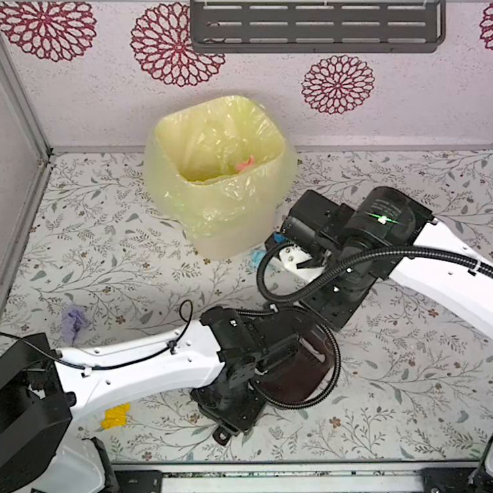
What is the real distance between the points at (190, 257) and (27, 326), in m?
0.338
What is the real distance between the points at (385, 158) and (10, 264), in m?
0.908
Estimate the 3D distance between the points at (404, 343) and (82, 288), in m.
0.641
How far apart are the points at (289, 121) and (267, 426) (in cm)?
70.9
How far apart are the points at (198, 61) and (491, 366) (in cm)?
85.1
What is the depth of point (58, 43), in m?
1.039
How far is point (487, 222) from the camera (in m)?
1.102
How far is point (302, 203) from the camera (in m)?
0.555
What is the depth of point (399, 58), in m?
1.096
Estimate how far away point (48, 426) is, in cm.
40.9
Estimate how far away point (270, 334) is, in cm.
64.8
